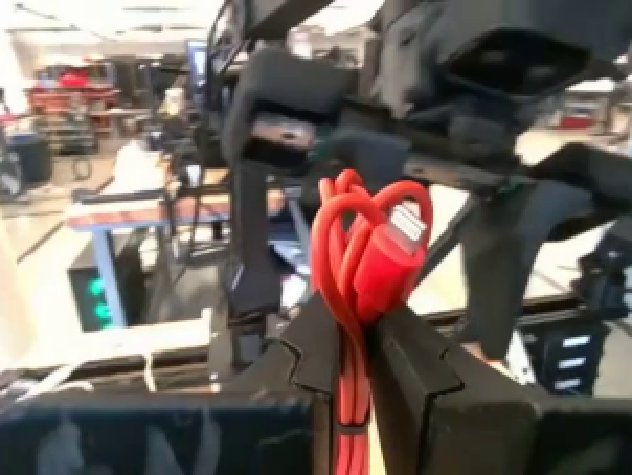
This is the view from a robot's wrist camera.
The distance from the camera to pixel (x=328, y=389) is 6.0 cm.
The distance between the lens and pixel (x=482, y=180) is 19.5 cm.
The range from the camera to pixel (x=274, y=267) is 57.1 cm.
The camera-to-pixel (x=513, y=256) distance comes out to 17.6 cm.
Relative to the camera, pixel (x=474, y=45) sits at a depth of 15.2 cm.
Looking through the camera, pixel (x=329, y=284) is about 9.0 cm away.
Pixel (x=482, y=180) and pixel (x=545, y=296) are 68.2 cm apart.
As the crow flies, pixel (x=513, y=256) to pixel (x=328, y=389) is 14.1 cm.
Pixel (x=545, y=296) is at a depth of 77.0 cm.
